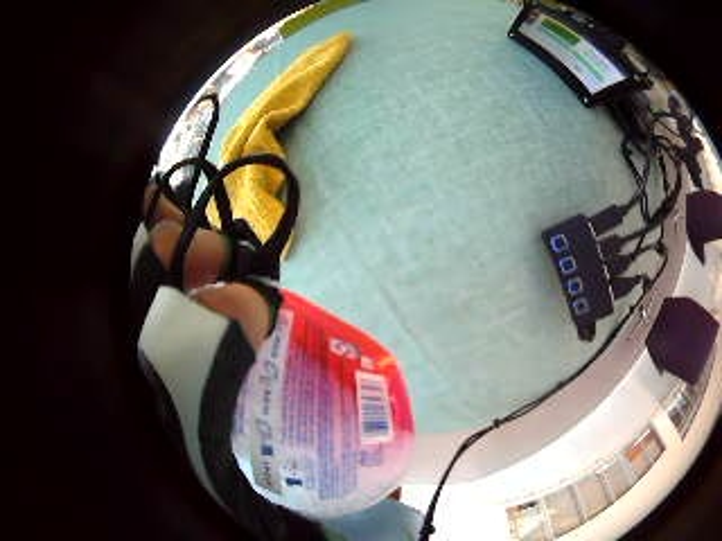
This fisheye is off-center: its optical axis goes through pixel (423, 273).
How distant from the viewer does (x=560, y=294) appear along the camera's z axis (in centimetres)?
14.9

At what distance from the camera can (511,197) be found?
12.8 centimetres

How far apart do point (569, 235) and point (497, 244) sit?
0.061 metres

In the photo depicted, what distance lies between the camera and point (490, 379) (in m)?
0.187

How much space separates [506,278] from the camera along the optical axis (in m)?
0.151

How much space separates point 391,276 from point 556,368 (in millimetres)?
239

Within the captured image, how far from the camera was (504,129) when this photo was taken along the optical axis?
0.361 feet

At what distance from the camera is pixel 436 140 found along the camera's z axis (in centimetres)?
12.0

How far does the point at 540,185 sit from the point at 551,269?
7.5 centimetres

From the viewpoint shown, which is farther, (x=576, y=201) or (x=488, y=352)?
(x=488, y=352)

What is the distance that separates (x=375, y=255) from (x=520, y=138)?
6.28 inches

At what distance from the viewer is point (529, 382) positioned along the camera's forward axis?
18.8 centimetres

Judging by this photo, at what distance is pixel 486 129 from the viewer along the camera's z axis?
4.43 inches

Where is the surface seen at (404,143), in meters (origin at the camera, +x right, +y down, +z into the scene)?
(-0.014, -0.103, 0.122)

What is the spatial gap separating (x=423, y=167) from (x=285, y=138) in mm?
153

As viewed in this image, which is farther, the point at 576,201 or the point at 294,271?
the point at 294,271

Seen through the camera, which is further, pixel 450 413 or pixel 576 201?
pixel 450 413

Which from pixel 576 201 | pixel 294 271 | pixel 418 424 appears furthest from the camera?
pixel 418 424

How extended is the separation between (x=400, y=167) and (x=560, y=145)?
0.143 metres

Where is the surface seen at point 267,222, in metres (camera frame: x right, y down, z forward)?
(-0.131, -0.043, 0.115)

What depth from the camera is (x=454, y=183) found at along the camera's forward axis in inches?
5.13

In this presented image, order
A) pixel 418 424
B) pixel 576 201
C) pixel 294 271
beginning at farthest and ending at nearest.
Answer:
pixel 418 424
pixel 294 271
pixel 576 201

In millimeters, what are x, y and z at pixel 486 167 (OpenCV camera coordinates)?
(49, -82, 124)
